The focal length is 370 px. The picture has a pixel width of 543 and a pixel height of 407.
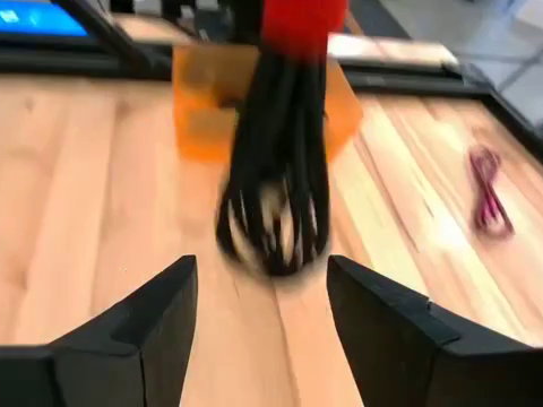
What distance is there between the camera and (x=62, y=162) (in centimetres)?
32.6

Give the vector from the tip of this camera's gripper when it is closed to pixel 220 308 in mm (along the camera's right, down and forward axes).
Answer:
(-37, 58, 159)

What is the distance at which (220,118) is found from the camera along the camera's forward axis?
32.1 cm

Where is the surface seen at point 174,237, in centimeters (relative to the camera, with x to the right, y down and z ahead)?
(-8.1, 2.9, 30.0)

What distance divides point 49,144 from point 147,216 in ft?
0.438

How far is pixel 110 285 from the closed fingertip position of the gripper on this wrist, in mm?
195

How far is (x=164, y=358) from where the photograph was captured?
6.7 centimetres

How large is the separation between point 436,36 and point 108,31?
3.376m

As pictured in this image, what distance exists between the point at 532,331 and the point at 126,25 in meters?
0.599

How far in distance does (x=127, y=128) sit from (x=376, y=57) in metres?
0.433

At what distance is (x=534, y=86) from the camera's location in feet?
9.444

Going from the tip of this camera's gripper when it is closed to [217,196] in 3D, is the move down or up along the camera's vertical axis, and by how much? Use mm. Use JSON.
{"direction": "up", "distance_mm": 26}

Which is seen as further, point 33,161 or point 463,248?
point 463,248

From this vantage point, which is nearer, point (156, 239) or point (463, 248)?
point (156, 239)

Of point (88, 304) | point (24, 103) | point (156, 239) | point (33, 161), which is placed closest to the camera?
point (88, 304)

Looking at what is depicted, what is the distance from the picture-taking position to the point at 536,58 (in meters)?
3.260

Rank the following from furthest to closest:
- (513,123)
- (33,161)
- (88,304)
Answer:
(513,123) > (33,161) > (88,304)

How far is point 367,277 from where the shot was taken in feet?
0.299

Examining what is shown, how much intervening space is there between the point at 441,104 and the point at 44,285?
1.804 ft

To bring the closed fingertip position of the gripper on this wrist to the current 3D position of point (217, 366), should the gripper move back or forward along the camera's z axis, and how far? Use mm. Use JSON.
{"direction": "forward", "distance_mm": 131}

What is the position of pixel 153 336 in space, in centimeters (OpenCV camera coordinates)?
(-2.0, 2.2, 5.9)

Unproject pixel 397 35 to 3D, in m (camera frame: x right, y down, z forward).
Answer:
(0.982, -1.322, 3.009)

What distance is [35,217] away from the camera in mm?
281

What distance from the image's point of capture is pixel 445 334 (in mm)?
66

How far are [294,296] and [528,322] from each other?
20.1 centimetres

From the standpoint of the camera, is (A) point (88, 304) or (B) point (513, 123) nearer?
(A) point (88, 304)

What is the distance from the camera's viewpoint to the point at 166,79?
0.445 meters
